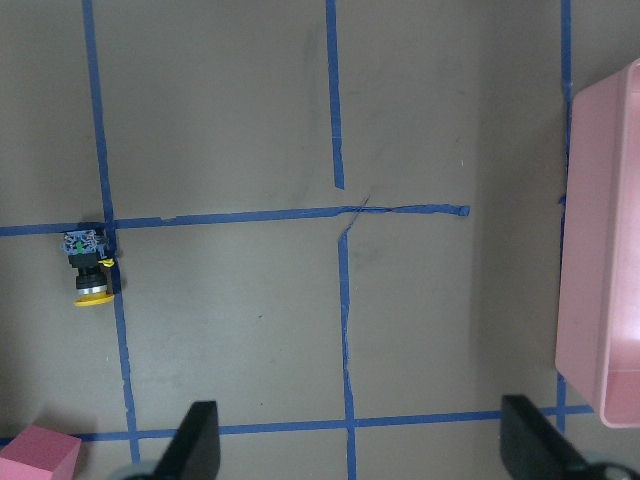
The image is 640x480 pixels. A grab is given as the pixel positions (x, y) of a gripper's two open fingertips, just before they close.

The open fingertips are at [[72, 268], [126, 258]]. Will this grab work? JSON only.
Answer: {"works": true}

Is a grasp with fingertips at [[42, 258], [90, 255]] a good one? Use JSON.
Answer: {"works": false, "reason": "finger_hits_object"}

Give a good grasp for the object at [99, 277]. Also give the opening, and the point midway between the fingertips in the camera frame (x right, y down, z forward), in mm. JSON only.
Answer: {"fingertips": [[65, 270], [134, 261]], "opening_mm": 73, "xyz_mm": [-231, 25, 485]}

